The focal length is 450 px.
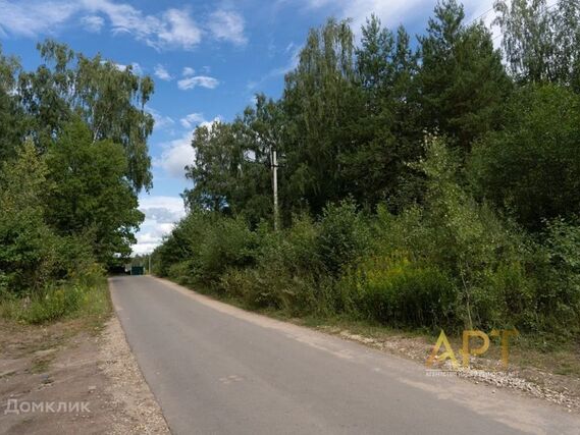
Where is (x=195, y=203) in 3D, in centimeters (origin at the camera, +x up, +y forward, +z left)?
(166, 5168, 1098)

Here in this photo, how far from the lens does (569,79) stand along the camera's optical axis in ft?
88.7

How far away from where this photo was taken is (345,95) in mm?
33109

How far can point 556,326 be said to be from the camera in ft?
26.5

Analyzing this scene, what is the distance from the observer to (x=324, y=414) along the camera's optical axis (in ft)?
16.2

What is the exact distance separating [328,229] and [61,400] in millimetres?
8734

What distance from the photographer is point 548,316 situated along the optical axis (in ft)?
27.4

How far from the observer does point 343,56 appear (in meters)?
35.1

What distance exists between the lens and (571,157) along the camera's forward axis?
38.7 feet

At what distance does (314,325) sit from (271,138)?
33.5 meters

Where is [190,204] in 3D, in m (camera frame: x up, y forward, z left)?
(1.55, 52.16, 11.68)

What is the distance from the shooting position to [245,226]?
2068cm

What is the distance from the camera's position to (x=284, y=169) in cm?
4022

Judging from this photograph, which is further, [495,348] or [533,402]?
[495,348]

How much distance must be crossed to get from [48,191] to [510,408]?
91.5 feet

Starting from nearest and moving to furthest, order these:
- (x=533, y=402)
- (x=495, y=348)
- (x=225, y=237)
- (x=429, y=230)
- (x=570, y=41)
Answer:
(x=533, y=402)
(x=495, y=348)
(x=429, y=230)
(x=225, y=237)
(x=570, y=41)

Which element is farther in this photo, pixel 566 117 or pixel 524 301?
pixel 566 117

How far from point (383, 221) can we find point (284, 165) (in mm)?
26705

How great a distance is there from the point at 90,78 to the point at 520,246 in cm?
3625

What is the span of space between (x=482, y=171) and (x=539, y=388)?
30.9 feet

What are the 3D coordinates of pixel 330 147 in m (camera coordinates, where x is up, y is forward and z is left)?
(5.39, 34.55, -3.11)

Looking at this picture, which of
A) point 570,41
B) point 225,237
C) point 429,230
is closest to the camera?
point 429,230

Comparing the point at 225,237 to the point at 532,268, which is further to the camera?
the point at 225,237
